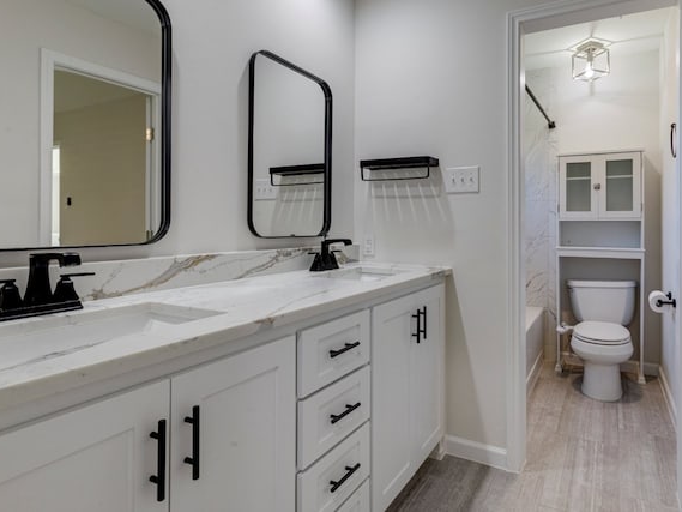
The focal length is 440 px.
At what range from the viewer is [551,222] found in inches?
137

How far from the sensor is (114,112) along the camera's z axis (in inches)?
50.0

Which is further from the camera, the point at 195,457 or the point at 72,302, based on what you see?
the point at 72,302

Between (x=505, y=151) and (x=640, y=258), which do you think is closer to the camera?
(x=505, y=151)

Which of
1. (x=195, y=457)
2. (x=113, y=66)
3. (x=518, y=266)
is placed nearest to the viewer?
(x=195, y=457)

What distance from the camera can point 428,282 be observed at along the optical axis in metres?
1.86

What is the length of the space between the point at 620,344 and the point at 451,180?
5.44 feet

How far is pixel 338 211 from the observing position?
2.25 metres

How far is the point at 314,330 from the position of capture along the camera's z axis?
3.75 feet

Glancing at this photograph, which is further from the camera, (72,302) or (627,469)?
(627,469)

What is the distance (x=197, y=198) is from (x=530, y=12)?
1.59 metres

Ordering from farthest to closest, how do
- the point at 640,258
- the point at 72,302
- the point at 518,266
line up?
the point at 640,258 > the point at 518,266 > the point at 72,302

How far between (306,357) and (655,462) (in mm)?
1914

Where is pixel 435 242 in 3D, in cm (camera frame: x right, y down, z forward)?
(46, -6, 211)

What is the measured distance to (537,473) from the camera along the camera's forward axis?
1.92 meters

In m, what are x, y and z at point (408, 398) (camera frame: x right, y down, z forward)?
(0.26, 0.55, 1.68)

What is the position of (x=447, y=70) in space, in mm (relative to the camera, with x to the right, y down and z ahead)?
(509, -885, 2063)

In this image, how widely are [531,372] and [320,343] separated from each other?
2317 mm

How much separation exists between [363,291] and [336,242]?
79cm

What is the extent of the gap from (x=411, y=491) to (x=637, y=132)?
301cm

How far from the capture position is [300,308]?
42.0 inches

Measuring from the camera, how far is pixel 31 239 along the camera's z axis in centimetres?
110

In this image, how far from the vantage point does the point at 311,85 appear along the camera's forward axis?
6.73 feet
